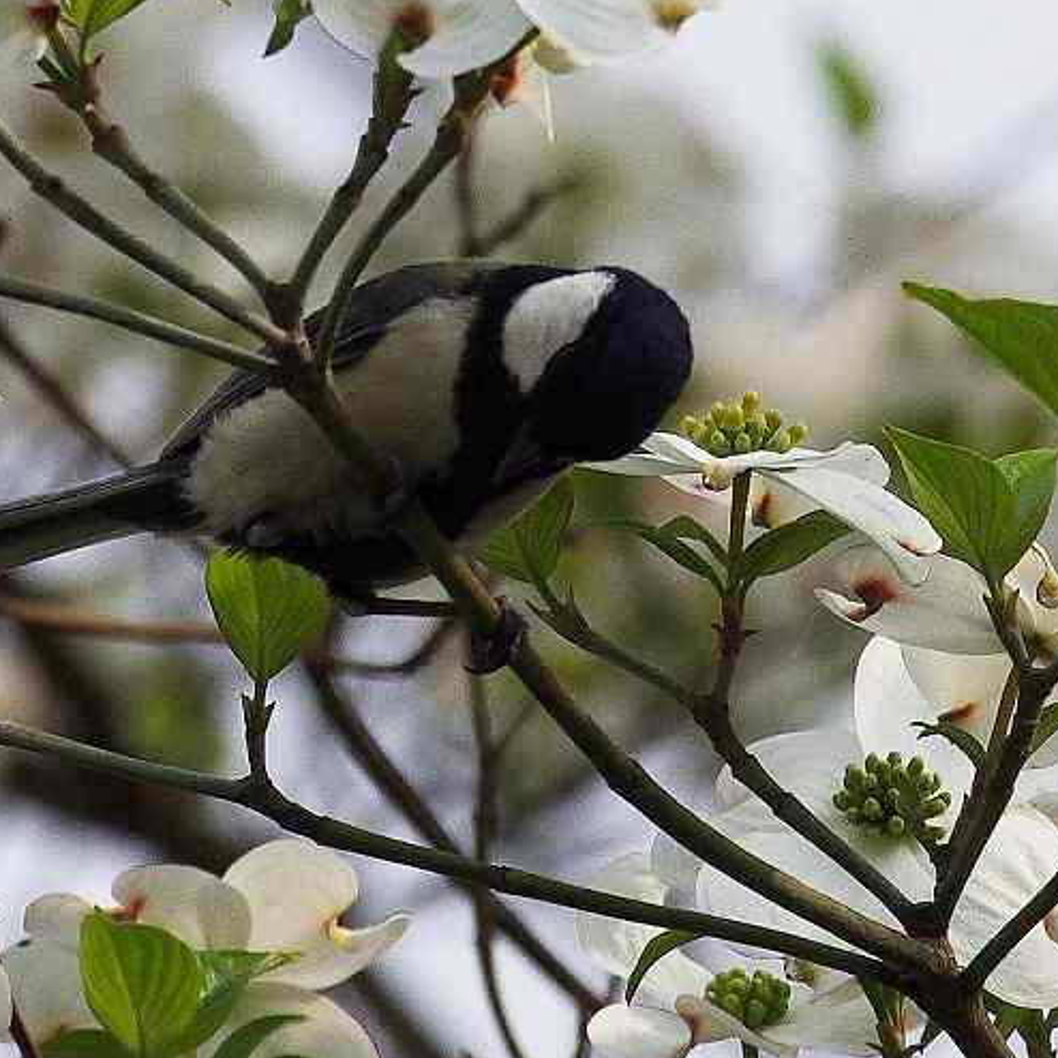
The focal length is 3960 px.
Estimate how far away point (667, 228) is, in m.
0.87
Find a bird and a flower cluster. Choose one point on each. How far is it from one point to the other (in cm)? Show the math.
Bird: at (407, 393), depth ≈ 65.0 cm
Flower cluster: at (277, 990), depth ≈ 48.1 cm
Difference across the image ≈ 7.4 cm
Depth difference = 65.0 - 48.1 = 16.9 cm
Distance = √(difference across the image² + depth difference²) = √(7.4² + 16.9²) = 18.4 cm
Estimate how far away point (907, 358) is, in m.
0.80
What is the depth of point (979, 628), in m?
0.47
